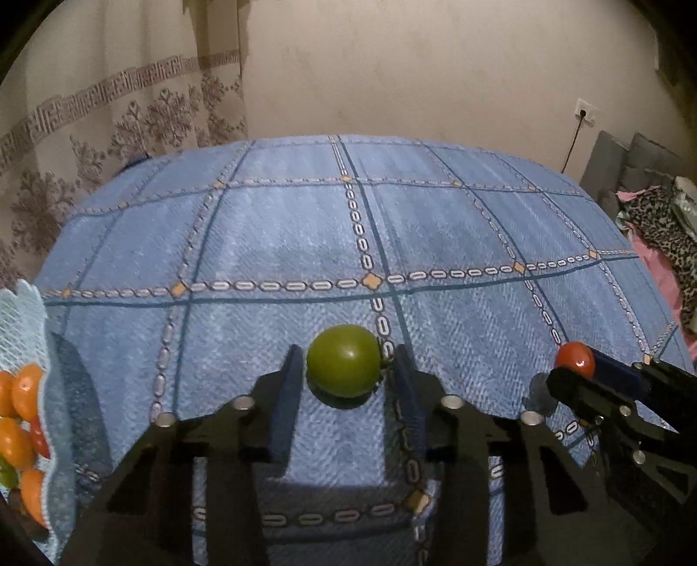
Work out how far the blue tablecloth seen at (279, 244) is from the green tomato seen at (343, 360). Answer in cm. 10.8 cm
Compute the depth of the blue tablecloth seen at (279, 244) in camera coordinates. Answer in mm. 184 mm
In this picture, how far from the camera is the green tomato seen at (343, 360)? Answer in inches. 4.2 in
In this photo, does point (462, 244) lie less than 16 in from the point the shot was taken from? Yep
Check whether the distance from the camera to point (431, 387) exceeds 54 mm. Yep
